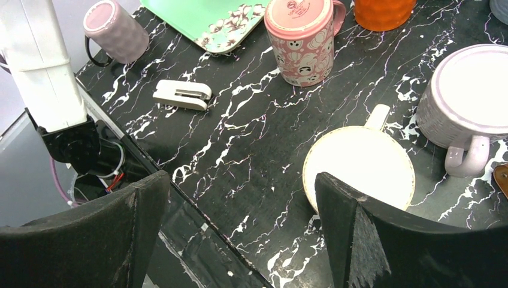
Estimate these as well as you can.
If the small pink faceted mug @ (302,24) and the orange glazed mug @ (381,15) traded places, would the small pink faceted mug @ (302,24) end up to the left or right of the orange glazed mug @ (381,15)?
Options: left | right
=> right
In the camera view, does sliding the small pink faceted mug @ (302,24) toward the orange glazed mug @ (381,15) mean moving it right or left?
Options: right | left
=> right
